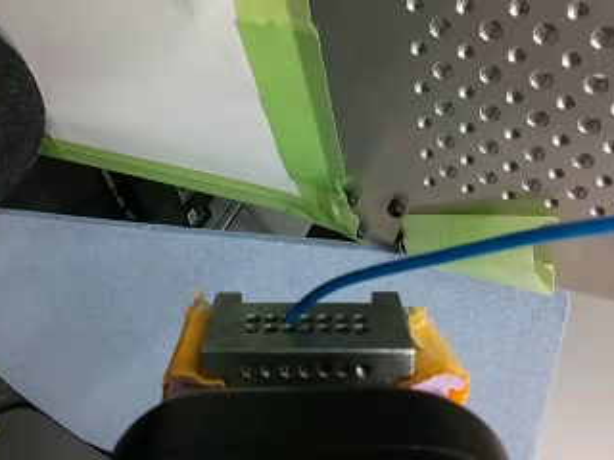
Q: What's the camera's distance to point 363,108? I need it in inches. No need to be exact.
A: 11 in
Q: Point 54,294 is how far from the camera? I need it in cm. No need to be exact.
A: 52 cm
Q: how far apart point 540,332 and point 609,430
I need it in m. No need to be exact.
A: 0.12 m
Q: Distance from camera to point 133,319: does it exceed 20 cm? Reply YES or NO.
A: YES
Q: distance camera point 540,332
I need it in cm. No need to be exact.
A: 38 cm
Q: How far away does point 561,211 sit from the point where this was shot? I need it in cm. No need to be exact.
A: 28 cm
